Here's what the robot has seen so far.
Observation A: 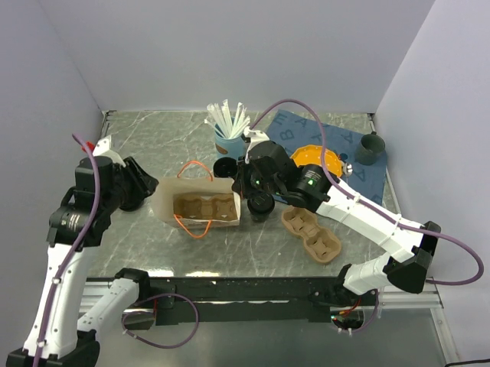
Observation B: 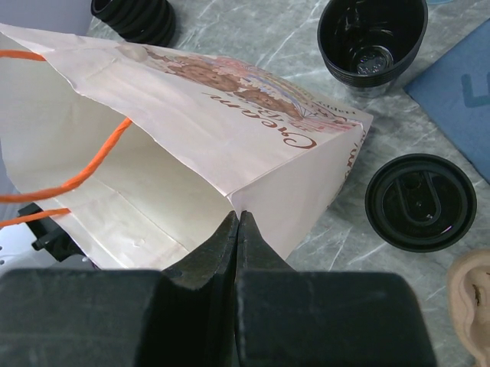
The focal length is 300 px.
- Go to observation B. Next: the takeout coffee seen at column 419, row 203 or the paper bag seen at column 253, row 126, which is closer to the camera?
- The paper bag is the nearer one.
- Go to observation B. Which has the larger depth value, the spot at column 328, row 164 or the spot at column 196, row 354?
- Probably the spot at column 328, row 164.
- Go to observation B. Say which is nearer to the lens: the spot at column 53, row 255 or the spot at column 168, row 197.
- The spot at column 168, row 197 is closer to the camera.
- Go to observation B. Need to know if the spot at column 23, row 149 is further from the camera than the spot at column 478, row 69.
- no
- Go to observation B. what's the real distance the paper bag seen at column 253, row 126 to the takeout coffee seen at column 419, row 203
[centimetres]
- My estimate is 17.3 cm.
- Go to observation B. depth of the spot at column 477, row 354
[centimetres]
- The camera is 27.6 cm from the spot at column 477, row 354.
